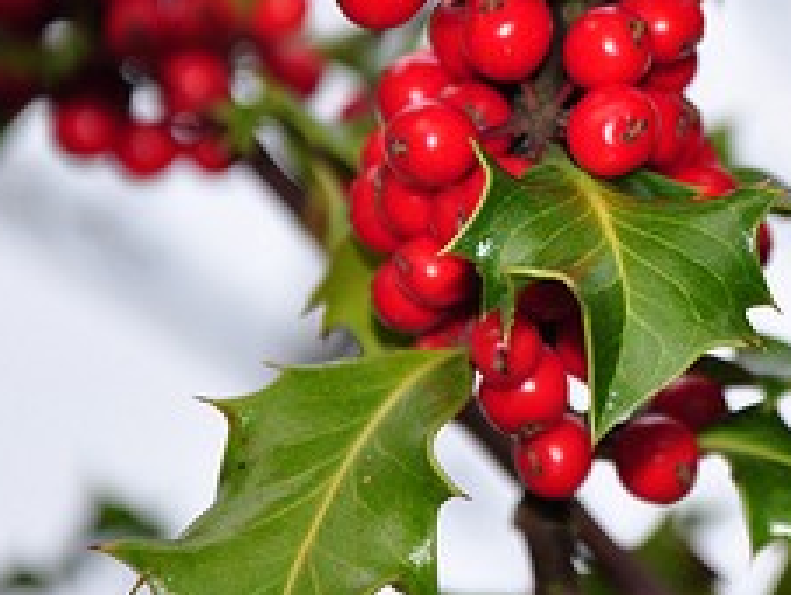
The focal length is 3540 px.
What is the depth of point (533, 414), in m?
0.352
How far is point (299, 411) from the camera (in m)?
0.356
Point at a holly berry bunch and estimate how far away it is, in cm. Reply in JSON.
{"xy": [533, 82], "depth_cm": 35.7}
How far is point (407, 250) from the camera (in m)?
0.357
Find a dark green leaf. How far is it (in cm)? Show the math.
Position in the image: (624, 271)
Endpoints: (470, 218), (754, 334)
Apparent span = sqrt((754 - 470)^2 + (334 - 218)^2) = 307 px
True span ≈ 2.9 cm
Distance from the camera = focal length * true span / apparent span = 3540 * 2.9 / 307 = 33.4 cm
